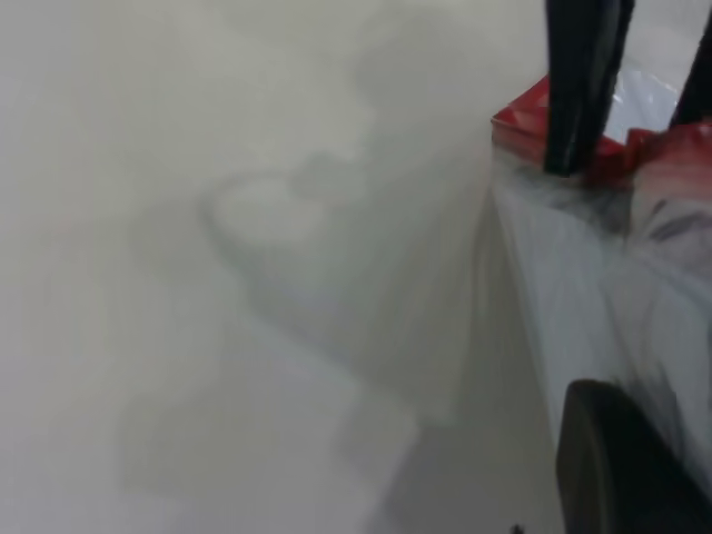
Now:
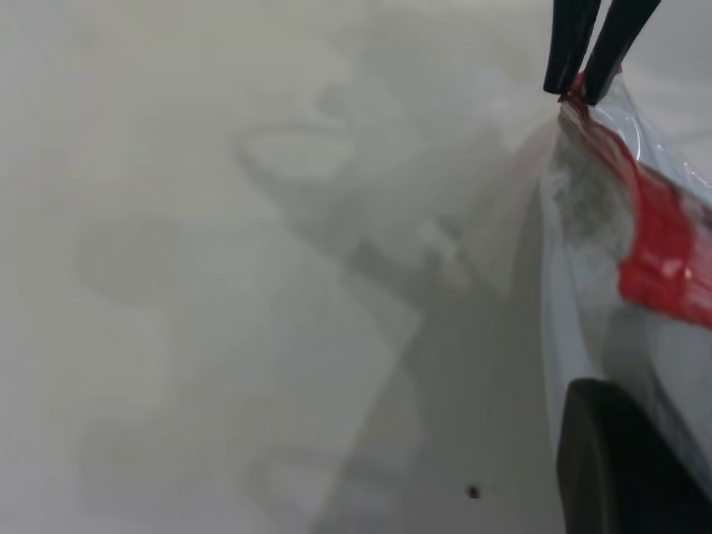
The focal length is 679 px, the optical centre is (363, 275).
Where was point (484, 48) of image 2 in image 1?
[485, 25]
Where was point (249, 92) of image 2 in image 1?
[236, 111]
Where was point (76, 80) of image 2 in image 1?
[53, 123]
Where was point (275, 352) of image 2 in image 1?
[287, 399]
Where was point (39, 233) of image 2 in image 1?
[30, 297]
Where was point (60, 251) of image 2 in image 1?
[53, 315]
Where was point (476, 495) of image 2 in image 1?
out of view
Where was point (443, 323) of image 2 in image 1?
[465, 344]
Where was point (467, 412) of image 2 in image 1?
[500, 443]
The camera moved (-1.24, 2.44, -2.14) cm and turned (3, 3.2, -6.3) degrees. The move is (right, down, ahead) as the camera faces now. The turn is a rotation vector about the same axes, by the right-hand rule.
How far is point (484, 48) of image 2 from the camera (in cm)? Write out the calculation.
Same point in image 1: (485, 25)
Lens distortion: small
With the camera's turn undone = (485, 25) rotated by (-3, -3.2, 6.3) degrees = (469, 79)
Parallax in y = 79 − 48 = 31 px
Pixels from centre = 79 − 275 = -196 px
Depth = (focal length × move down − pixels from centre × move ahead) / parallax = (679 × 2.44 − (-196) × (-2.14)) / 31 = (1656.76 − 419.44) / 31 = 1237.32 / 31 = 39.9 cm
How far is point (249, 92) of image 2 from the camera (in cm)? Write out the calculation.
Same point in image 1: (236, 111)
Lens distortion: small
With the camera's turn undone = (236, 111) rotated by (-3, -3.2, 6.3) degrees = (215, 132)
Parallax in y = 132 − 92 = 40 px
Pixels from centre = 132 − 275 = -143 px
Depth = (focal length × move down − pixels from centre × move ahead) / parallax = (679 × 2.44 − (-143) × (-2.14)) / 40 = (1656.76 − 306.02) / 40 = 1350.74 / 40 = 33.8 cm
